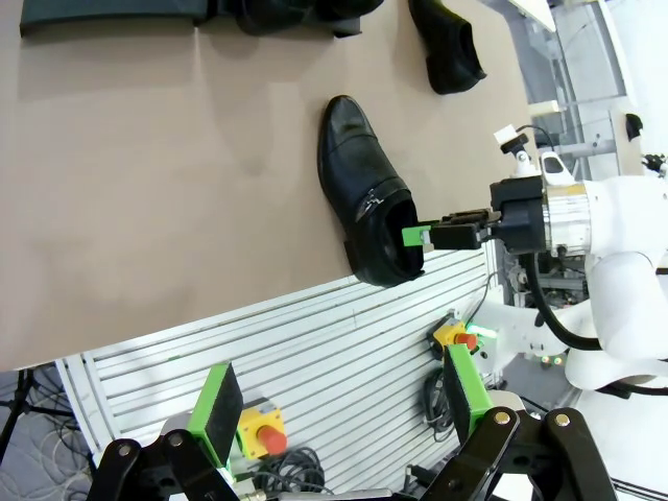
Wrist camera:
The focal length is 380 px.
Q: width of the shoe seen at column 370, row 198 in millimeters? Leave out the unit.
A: 100
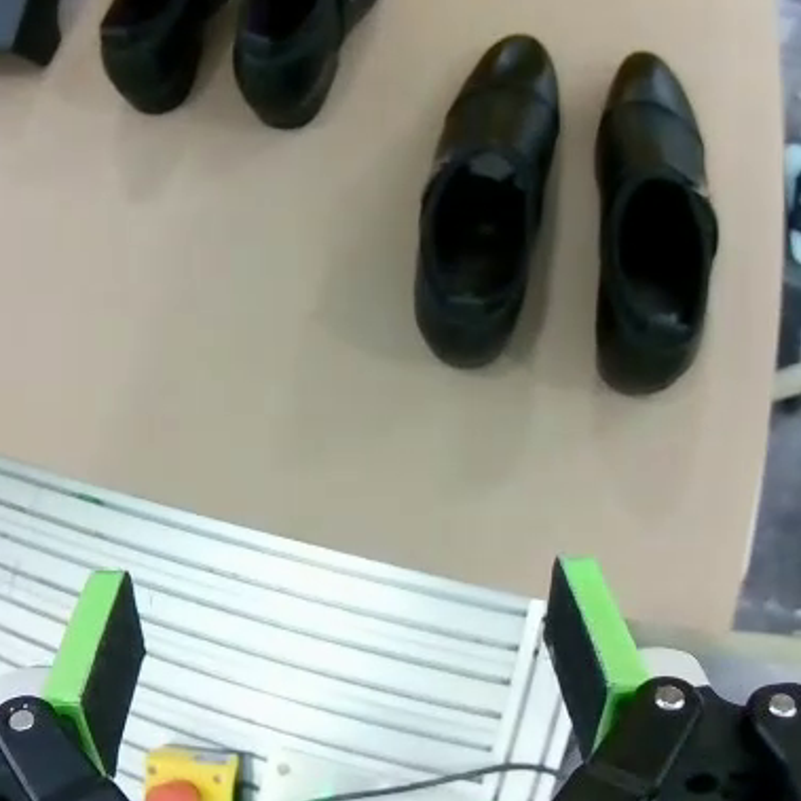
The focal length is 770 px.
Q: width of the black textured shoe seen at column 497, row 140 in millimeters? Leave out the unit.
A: 75
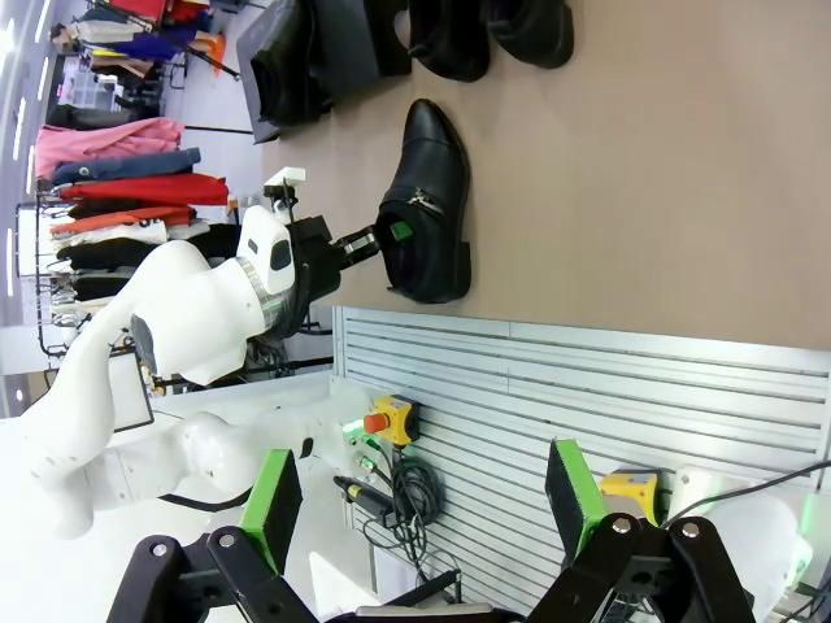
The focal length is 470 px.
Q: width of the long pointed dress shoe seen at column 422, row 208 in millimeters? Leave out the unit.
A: 99
